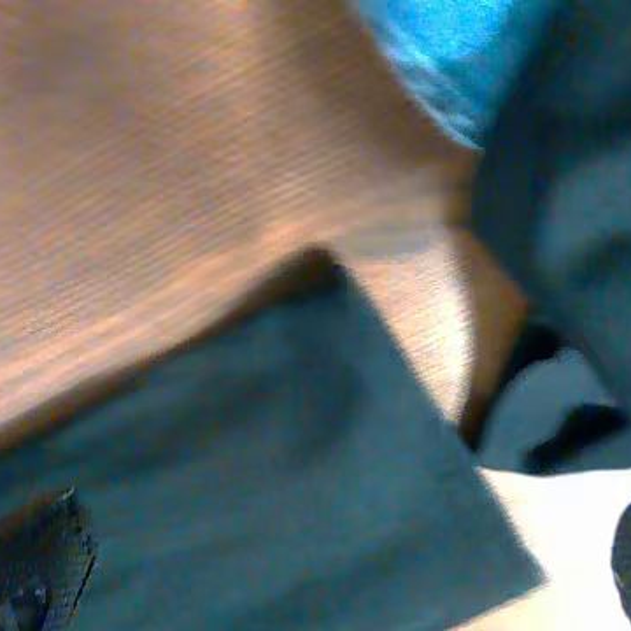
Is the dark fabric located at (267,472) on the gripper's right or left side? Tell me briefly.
Left.

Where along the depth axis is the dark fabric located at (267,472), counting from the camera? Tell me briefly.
Estimated at 0.188 m.

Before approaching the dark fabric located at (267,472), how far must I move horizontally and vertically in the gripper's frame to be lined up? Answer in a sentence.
Move 0.029 m left and 0.054 m down.

